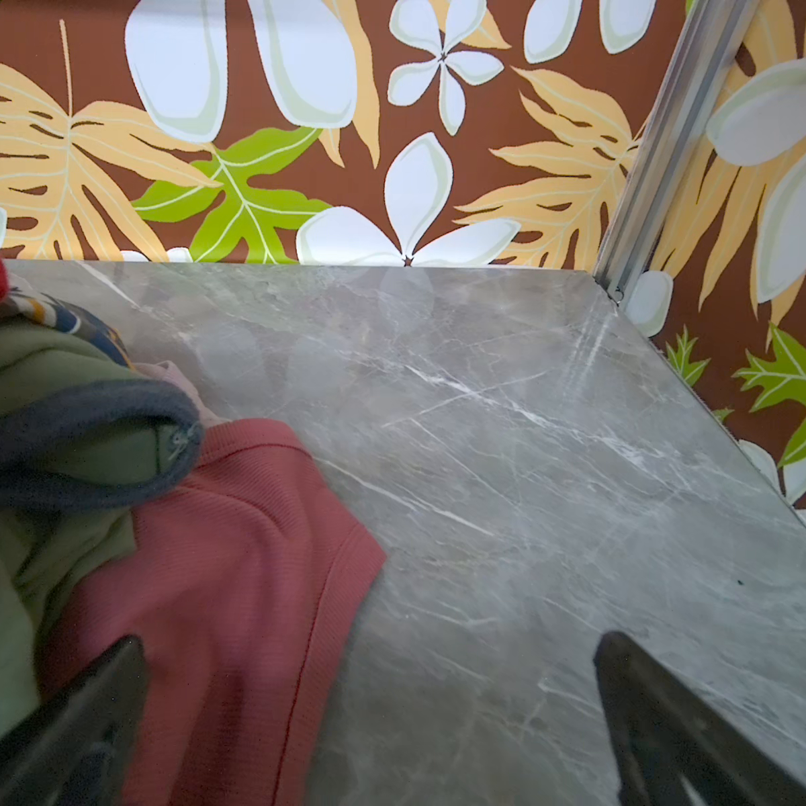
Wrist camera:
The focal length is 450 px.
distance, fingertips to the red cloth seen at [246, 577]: 72 millimetres
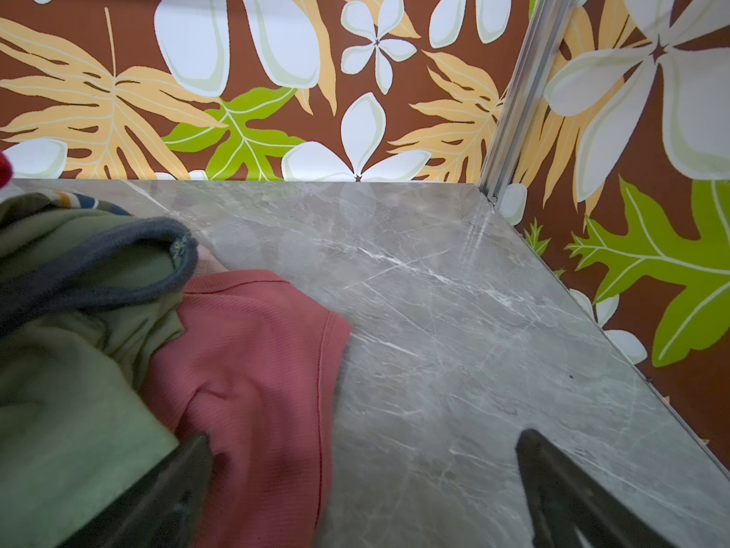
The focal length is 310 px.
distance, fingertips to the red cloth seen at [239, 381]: 79 millimetres
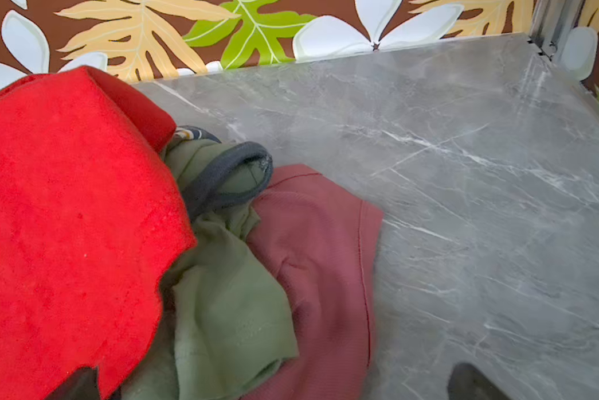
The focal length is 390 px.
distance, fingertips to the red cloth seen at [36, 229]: 126 millimetres
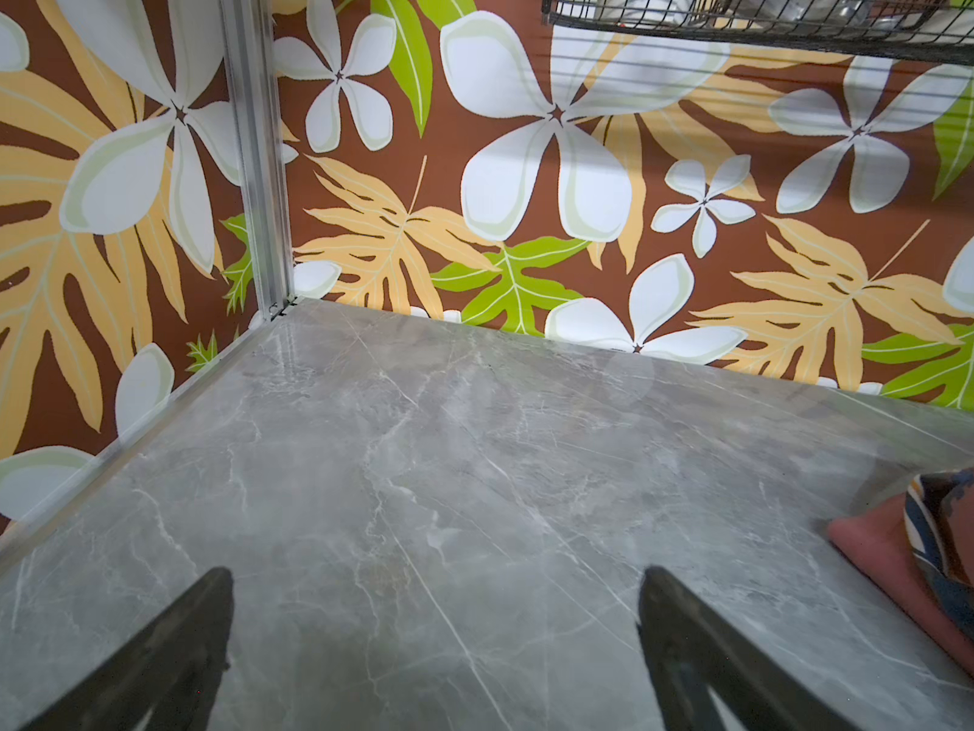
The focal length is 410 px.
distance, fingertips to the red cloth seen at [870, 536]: 340 millimetres
